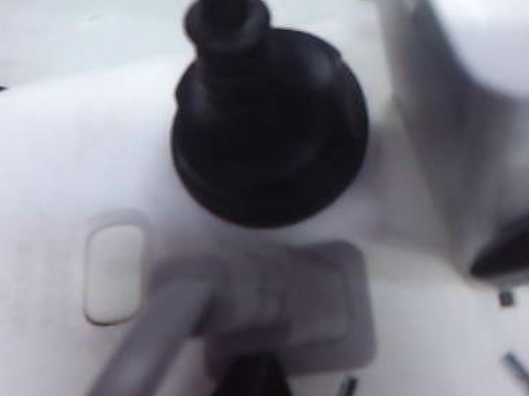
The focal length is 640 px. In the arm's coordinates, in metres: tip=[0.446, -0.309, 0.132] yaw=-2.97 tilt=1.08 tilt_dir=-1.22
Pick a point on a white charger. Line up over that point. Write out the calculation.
White charger: at (522, 4)
Where the gripper would land: (257, 363)
Gap right in the picture ≈ 0.042 m
Gap up in the picture ≈ 0.017 m
Picture right, in the arm's axes = (cos(yaw), sin(yaw)) = (cos(-2.97), sin(-2.97)) = (-0.985, -0.171)
Picture up, in the arm's axes = (-sin(yaw), cos(yaw)) = (0.171, -0.985)
Move = gap right × picture right + gap up × picture up = 0.042 × (-0.985, -0.171) + 0.017 × (0.171, -0.985) = (-0.038, -0.024) m
Goal = tip + move = (0.446, -0.309) + (-0.038, -0.024) = (0.408, -0.333) m
Distance to move = √((-0.038)² + (-0.024)²) = 0.045 m
Lined up already (within 0.02 m)? 0.045 ≥ 0.02, so no
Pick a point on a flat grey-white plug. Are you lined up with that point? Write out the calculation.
Flat grey-white plug: at (287, 303)
Where the gripper would land: (257, 363)
Gap right in the picture ≈ 0.003 m
Gap up in the picture ≈ 0.010 m
Picture right, in the arm's axes = (cos(yaw), sin(yaw)) = (cos(-2.97), sin(-2.97)) = (-0.985, -0.171)
Picture up, in the arm's axes = (-sin(yaw), cos(yaw)) = (0.171, -0.985)
Move = gap right × picture right + gap up × picture up = 0.003 × (-0.985, -0.171) + 0.010 × (0.171, -0.985) = (-0.001, -0.010) m
Goal = tip + move = (0.446, -0.309) + (-0.001, -0.010) = (0.445, -0.319) m
Distance to move = √((-0.001)² + (-0.010)²) = 0.010 m
Lined up (within 0.02 m)? 0.010 < 0.02, so yes
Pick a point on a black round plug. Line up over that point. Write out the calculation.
Black round plug: at (266, 125)
Where the gripper would land: (257, 363)
Gap right in the picture ≈ 0.004 m
Gap up in the picture ≈ 0.033 m
Picture right, in the arm's axes = (cos(yaw), sin(yaw)) = (cos(-2.97), sin(-2.97)) = (-0.985, -0.171)
Picture up, in the arm's axes = (-sin(yaw), cos(yaw)) = (0.171, -0.985)
Move = gap right × picture right + gap up × picture up = 0.004 × (-0.985, -0.171) + 0.033 × (0.171, -0.985) = (0.002, -0.033) m
Goal = tip + move = (0.446, -0.309) + (0.002, -0.033) = (0.448, -0.342) m
Distance to move = √(0.002² + (-0.033)²) = 0.033 m
Lined up already (within 0.02 m)? 0.033 ≥ 0.02, so no
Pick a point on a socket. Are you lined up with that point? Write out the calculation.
Socket: at (39, 189)
Where the gripper would land: (257, 363)
Gap right in the picture ≈ -0.052 m
Gap up in the picture ≈ 0.035 m
Picture right, in the arm's axes = (cos(yaw), sin(yaw)) = (cos(-2.97), sin(-2.97)) = (-0.985, -0.171)
Picture up, in the arm's axes = (-sin(yaw), cos(yaw)) = (0.171, -0.985)
Move = gap right × picture right + gap up × picture up = -0.052 × (-0.985, -0.171) + 0.035 × (0.171, -0.985) = (0.057, -0.026) m
Goal = tip + move = (0.446, -0.309) + (0.057, -0.026) = (0.503, -0.335) m
Distance to move = √(0.057² + (-0.026)²) = 0.063 m
Lined up (within 0.02 m)? 0.063 ≥ 0.02, so no
